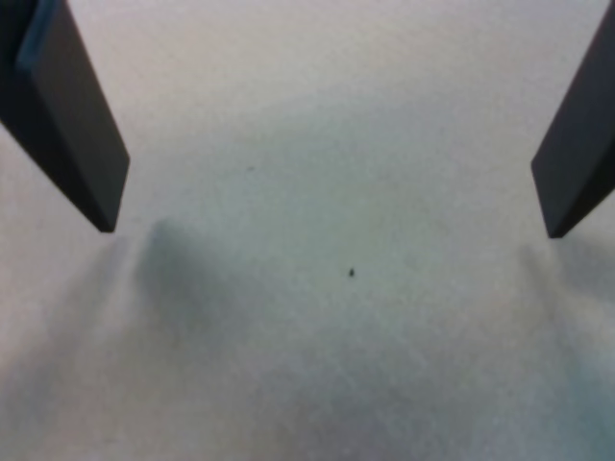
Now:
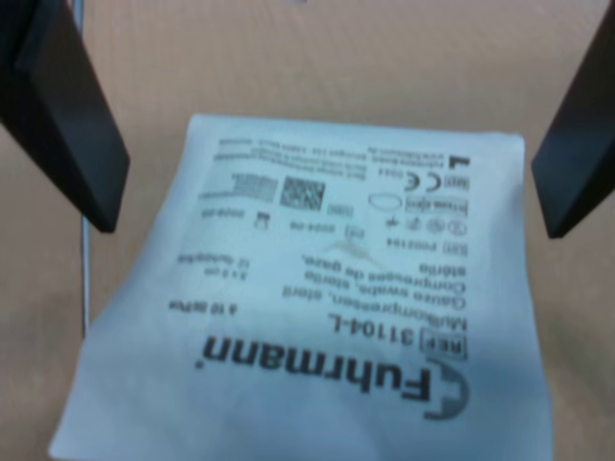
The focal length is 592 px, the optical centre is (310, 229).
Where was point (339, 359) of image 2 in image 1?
out of view
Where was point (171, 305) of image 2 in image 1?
out of view
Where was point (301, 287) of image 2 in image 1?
out of view
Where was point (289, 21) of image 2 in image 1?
out of view
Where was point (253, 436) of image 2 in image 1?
out of view
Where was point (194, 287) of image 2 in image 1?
out of view
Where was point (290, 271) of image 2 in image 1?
out of view
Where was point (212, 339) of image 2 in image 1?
out of view
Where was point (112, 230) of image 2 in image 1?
on the gripper
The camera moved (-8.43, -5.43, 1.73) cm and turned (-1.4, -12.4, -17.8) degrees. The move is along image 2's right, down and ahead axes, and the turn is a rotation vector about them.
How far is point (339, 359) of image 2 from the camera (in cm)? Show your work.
In image 1: out of view, so can't triangulate
Depth by eye ≈ 9.3 cm
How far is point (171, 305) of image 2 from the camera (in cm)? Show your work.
In image 1: out of view, so can't triangulate
Depth by eye ≈ 10.1 cm
